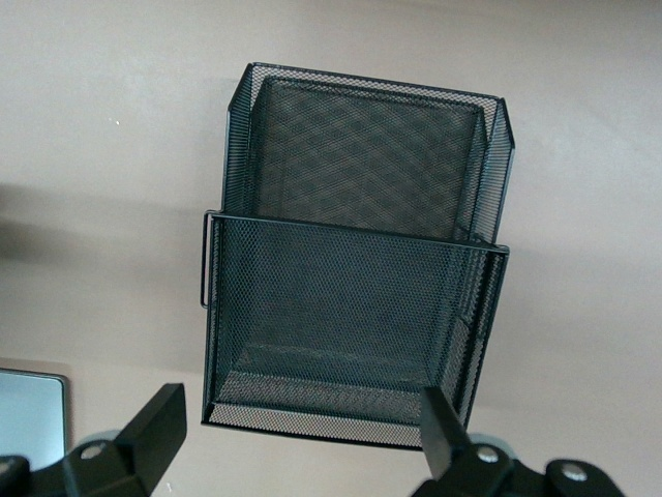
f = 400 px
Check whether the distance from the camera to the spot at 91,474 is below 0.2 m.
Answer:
yes
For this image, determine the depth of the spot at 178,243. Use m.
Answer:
0.488 m
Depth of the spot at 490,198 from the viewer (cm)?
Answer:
36.9 cm
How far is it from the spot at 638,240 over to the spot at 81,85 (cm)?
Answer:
67.5 cm
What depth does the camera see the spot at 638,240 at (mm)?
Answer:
475 mm
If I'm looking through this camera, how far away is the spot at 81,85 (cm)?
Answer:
44.8 cm
